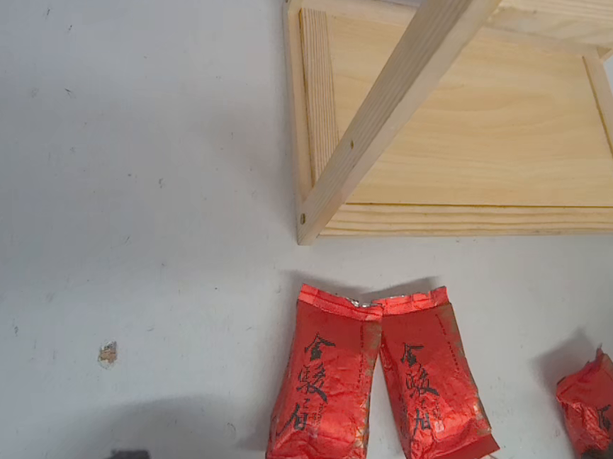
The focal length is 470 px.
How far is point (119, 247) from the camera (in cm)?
27.8
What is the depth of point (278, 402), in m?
0.267
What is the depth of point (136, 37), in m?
0.326
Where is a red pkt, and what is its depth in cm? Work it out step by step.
Pixel: (316, 439)
Edge pixels: (283, 380), (369, 392)
Apparent size = √((369 − 283)² + (392 − 380)²) = 87 px
Real size ≈ 5.0 cm
Depth = focal length × real size ÷ apparent size = 470 × 5.0 ÷ 87 = 27.0 cm
